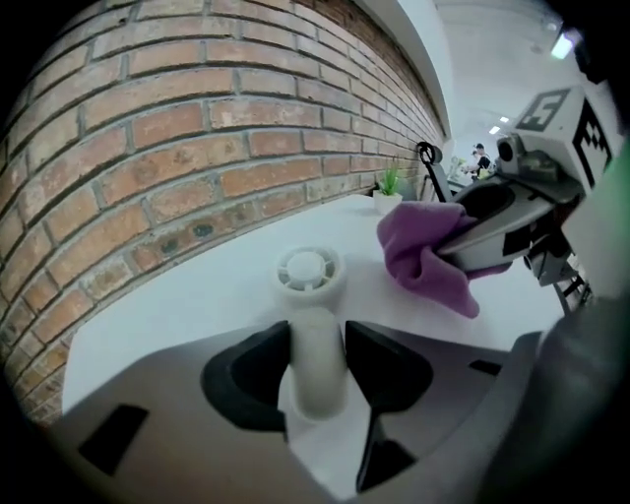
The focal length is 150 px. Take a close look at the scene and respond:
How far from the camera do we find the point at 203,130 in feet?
0.491

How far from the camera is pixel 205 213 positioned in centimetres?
20.7

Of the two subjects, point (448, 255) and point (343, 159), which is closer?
point (448, 255)

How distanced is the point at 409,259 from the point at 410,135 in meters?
0.986

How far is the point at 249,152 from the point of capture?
215 mm

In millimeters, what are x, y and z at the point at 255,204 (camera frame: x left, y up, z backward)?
(117, 89, -266)

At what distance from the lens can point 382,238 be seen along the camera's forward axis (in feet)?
0.455

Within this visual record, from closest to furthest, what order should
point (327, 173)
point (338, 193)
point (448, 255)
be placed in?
point (448, 255), point (327, 173), point (338, 193)

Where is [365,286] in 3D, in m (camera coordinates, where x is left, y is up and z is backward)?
(-0.057, -0.042, -0.161)

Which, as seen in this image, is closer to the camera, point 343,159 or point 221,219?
point 221,219

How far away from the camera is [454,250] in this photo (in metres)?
0.084

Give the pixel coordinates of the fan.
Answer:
[310, 271]

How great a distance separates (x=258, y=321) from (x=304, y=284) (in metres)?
0.070

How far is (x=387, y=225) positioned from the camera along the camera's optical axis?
13.1 cm

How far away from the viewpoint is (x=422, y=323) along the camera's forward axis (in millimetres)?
117

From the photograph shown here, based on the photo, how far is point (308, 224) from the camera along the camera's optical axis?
294mm

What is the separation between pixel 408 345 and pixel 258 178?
11.88 inches

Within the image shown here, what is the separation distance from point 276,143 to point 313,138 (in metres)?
0.098
